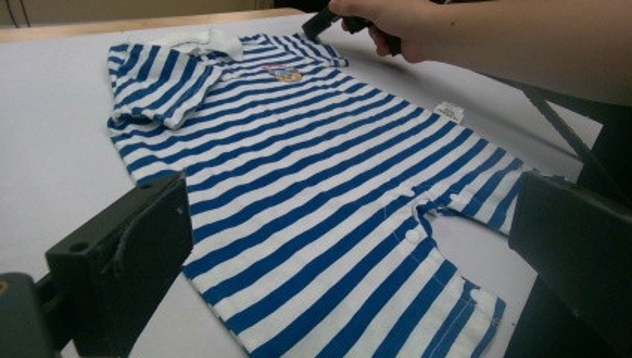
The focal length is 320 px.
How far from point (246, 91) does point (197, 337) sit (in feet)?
0.793

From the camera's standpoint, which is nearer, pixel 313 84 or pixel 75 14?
pixel 313 84

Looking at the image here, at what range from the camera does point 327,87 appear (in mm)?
373

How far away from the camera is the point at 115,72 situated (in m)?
0.304

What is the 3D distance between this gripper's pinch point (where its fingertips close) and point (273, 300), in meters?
0.087

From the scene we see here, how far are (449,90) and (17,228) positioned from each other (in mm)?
447

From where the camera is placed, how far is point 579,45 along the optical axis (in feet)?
0.905

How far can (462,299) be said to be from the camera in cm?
17.8

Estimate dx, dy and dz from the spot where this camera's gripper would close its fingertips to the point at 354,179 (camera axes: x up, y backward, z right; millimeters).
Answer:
(2, -139, 19)

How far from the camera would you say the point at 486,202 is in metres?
0.249

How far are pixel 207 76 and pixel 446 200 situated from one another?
0.838 feet

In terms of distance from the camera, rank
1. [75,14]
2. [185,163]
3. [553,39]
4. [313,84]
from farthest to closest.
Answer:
[75,14]
[313,84]
[553,39]
[185,163]

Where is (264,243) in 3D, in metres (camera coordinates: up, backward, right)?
(-0.038, -0.191, -0.030)

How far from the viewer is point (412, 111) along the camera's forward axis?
0.360m

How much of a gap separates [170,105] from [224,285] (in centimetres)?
18.3

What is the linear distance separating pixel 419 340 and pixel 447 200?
0.375 feet

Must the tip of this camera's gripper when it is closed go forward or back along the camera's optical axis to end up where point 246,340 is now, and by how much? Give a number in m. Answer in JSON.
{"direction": "forward", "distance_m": 0.037}

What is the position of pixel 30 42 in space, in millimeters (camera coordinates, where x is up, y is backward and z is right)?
(145, -342, -303)

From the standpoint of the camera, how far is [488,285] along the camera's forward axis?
19.7 centimetres

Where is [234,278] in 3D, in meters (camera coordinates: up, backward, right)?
(-0.052, -0.171, -0.043)

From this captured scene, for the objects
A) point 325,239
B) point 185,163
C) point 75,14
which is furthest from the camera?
point 75,14

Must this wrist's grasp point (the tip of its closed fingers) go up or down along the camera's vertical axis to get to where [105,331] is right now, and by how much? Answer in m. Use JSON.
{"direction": "down", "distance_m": 0.025}

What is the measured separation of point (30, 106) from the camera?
0.257 meters

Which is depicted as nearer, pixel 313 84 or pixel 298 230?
pixel 298 230

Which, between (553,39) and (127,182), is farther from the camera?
(553,39)

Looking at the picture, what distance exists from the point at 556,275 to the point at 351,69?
0.395m

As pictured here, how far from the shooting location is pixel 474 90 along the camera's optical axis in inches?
17.38
